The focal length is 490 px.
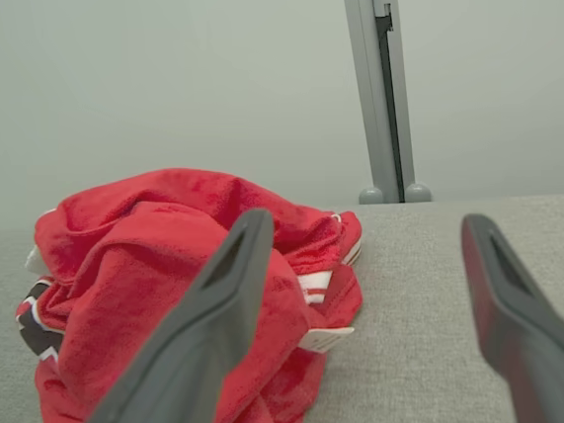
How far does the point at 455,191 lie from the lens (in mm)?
661

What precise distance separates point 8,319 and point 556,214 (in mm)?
407

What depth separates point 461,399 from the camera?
0.216m

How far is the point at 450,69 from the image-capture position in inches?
22.95

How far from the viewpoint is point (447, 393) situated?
0.221 m

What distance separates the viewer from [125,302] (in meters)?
0.193

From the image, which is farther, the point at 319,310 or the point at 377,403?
the point at 319,310

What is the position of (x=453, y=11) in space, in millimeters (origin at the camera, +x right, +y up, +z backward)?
(205, 242, -549)

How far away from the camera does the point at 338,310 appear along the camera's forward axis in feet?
0.907

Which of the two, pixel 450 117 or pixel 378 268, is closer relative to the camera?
pixel 378 268

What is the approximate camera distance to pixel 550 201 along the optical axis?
37.0 centimetres

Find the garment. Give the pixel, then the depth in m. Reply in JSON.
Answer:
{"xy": [138, 254], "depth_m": 0.193}

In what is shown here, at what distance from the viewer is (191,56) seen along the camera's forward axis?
2.284ft

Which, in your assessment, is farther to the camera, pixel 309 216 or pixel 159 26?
pixel 159 26

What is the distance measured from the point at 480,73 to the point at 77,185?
67.2cm

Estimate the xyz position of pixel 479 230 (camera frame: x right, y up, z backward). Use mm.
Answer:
(40, -4, -94)

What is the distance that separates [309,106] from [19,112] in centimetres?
48.2

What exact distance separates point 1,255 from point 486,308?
51.5 cm
